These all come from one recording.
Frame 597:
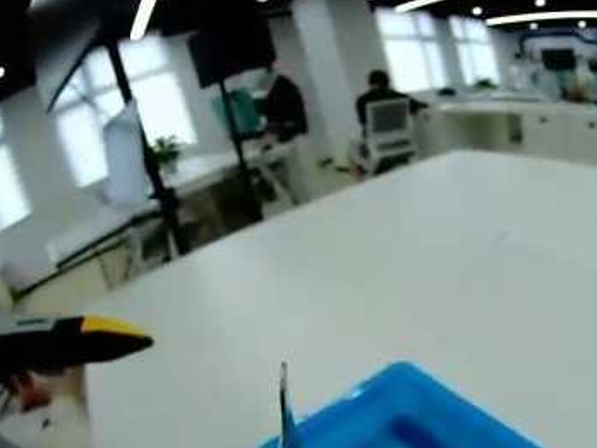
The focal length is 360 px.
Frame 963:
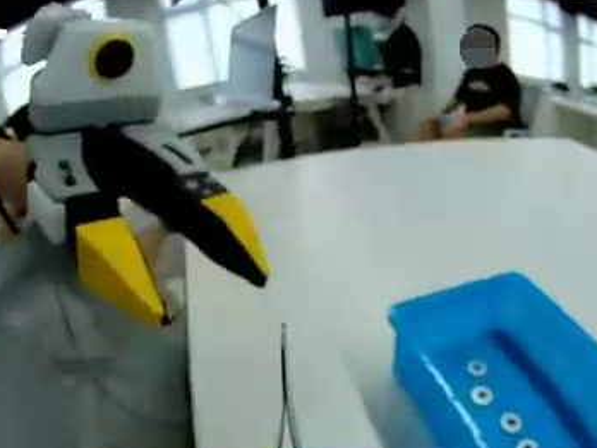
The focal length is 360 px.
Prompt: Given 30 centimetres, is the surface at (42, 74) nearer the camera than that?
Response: Yes

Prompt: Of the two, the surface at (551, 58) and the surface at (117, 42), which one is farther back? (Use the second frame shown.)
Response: The surface at (551, 58)

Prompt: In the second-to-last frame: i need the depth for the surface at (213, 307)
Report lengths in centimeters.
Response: 49.4 centimetres

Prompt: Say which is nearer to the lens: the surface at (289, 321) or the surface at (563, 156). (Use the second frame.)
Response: The surface at (289, 321)

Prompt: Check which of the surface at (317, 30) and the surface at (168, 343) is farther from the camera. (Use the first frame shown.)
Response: The surface at (317, 30)

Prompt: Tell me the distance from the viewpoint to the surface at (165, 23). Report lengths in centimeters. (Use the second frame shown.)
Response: 351.5 centimetres

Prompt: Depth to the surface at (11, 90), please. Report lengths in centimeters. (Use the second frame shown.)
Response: 300.8 centimetres

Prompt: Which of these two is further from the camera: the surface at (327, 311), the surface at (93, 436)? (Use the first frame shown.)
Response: The surface at (327, 311)

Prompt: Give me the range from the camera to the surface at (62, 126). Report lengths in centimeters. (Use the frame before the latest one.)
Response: 338.4 centimetres

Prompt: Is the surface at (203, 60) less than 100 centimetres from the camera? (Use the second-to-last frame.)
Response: No

